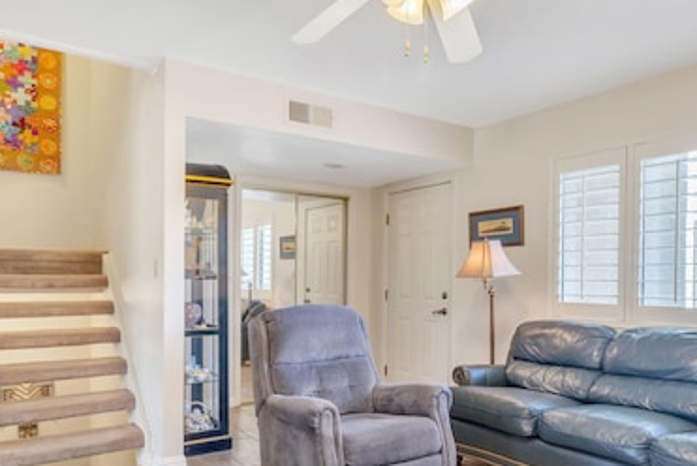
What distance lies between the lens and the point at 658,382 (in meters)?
2.95

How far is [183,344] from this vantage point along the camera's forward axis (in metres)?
3.34

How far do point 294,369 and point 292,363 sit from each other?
0.03 m

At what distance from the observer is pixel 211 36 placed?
312cm

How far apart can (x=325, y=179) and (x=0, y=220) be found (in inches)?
110

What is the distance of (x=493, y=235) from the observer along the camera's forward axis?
4552 mm

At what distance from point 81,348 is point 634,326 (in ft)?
13.7

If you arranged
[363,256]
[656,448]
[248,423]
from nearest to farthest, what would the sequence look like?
[656,448] < [248,423] < [363,256]

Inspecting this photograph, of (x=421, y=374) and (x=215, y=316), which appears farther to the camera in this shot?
(x=421, y=374)

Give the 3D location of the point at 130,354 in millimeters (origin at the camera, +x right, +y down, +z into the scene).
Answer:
(-1517, 858, 3869)

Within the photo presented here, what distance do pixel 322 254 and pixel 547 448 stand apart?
362 centimetres

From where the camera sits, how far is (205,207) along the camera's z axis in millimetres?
3848

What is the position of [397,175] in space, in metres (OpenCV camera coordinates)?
(0.46, -0.51, 5.29)

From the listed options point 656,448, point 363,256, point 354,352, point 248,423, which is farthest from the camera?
point 363,256

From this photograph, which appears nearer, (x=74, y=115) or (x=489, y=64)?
(x=489, y=64)

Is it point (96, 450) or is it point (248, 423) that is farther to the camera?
point (248, 423)

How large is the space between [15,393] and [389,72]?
3.90 meters

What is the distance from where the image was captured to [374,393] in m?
2.90

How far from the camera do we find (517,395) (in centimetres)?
312

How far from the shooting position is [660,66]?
3.45 m

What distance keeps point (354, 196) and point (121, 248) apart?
7.98 ft

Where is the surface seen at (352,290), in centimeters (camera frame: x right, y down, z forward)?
(4, 61, 568)

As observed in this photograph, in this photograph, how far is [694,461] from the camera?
217 cm
